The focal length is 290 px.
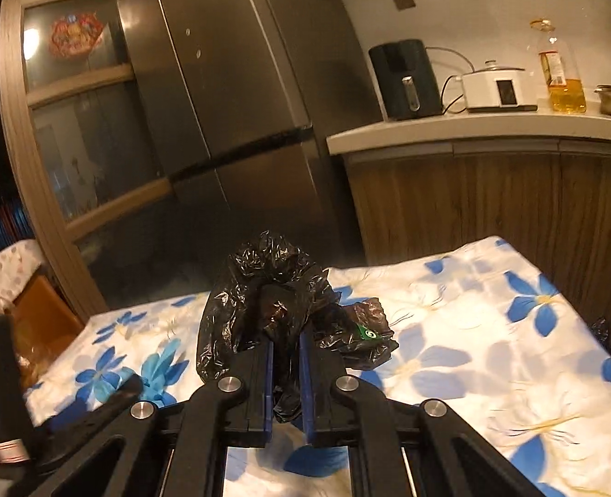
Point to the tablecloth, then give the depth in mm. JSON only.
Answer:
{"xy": [495, 374], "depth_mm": 172}

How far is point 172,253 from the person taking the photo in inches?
46.83

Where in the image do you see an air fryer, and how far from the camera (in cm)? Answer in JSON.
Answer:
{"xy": [403, 78], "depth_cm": 80.6}

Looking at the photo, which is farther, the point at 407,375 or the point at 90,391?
the point at 90,391

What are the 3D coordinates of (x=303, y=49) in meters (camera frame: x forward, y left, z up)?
(0.692, -0.005, 0.583)

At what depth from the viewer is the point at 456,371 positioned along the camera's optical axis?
187 millimetres

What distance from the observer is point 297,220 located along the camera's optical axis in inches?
32.53

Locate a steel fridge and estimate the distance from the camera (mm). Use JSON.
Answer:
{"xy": [241, 96], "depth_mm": 703}

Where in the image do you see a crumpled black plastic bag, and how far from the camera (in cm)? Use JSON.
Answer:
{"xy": [269, 281], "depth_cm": 13.7}

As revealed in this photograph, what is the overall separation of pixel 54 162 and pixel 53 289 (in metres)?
0.512

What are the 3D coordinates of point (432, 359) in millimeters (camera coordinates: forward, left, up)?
(205, -106, -90)

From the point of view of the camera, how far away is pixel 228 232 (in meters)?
1.023

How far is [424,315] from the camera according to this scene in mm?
265

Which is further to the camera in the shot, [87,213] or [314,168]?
[87,213]

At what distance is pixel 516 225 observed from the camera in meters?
0.591

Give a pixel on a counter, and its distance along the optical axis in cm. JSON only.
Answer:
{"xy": [495, 129], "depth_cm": 50.9}

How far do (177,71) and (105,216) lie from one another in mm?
617

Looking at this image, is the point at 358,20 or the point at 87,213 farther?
the point at 358,20

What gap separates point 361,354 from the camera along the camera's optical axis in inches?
5.29

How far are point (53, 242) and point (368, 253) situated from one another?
3.708 feet

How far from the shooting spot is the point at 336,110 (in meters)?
0.828

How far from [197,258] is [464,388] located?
1.260m
